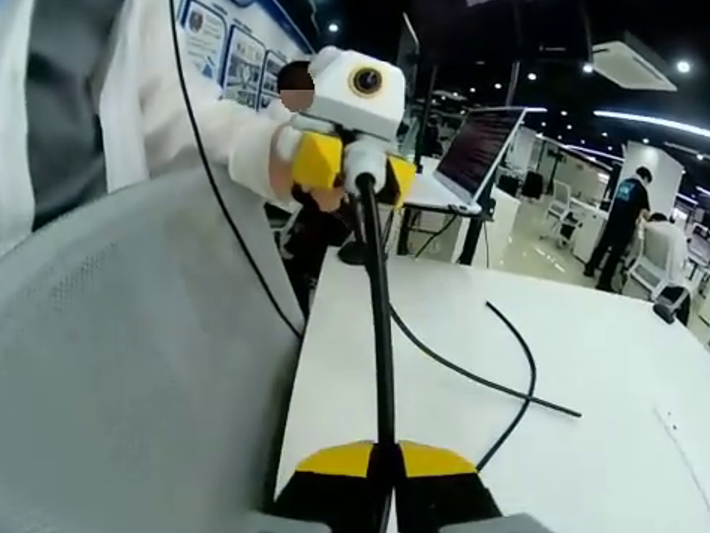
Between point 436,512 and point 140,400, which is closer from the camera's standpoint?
point 436,512

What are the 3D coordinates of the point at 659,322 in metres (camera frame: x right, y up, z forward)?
(0.894, -0.135, 0.595)

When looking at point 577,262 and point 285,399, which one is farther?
point 577,262

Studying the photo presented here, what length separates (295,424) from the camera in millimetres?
284

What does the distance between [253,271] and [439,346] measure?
26.9 centimetres

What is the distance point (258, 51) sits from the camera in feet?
8.441

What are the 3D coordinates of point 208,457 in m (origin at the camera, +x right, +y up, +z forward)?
(-0.131, -0.157, 0.214)

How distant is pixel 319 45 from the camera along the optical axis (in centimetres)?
396.7

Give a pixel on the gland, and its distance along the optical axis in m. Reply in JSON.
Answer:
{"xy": [358, 166], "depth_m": 0.136}

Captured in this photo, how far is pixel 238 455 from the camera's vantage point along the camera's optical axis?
0.242 metres

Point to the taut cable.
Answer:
[378,315]

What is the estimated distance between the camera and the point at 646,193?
2.142m

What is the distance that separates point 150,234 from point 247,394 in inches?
7.22

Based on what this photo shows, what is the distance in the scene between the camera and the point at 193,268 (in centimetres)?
26.6

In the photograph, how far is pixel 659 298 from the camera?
157.7 centimetres

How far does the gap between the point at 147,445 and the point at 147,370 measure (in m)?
0.057

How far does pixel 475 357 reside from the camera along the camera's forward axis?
0.411 m

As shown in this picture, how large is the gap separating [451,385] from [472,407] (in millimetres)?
42

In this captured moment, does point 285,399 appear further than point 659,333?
No
